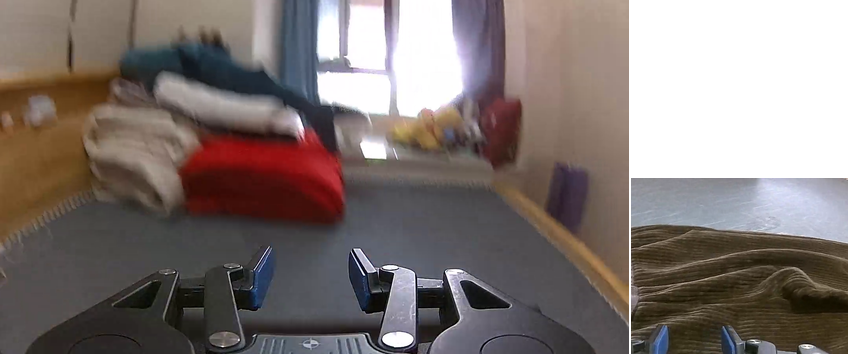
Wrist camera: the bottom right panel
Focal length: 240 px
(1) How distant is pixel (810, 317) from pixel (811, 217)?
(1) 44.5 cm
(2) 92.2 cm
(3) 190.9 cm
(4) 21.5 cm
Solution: 1
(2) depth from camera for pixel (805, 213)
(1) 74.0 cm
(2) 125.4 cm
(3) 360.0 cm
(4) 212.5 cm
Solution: 1
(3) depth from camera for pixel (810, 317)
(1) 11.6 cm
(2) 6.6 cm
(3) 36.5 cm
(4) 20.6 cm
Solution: 3
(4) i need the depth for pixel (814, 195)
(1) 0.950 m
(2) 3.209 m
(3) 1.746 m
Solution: 1
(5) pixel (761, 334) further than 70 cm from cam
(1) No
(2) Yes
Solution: 1
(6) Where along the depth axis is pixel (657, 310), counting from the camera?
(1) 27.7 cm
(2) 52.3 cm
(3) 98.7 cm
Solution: 1
